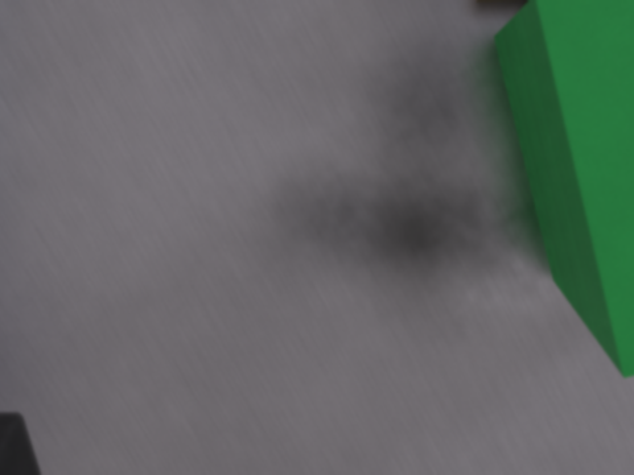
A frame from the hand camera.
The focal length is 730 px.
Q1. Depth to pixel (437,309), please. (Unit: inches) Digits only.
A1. 10.0

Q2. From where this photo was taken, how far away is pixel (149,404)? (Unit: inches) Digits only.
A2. 10.8

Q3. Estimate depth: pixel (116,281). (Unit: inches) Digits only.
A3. 10.6

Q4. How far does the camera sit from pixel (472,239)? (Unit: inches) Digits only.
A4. 9.7

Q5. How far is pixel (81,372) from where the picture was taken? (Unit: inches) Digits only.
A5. 10.9

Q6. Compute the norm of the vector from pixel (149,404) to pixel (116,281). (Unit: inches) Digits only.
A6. 1.9

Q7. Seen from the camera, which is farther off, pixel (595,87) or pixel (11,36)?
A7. pixel (11,36)

